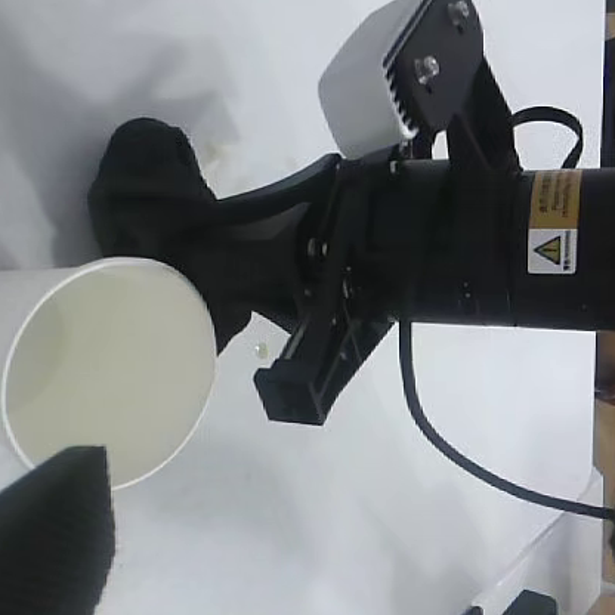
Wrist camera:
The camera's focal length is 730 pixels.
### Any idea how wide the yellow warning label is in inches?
A gripper closing on the yellow warning label needs an opening of about 0.5 inches.

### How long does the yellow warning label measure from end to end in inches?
The actual length of the yellow warning label is close to 1.3 inches.

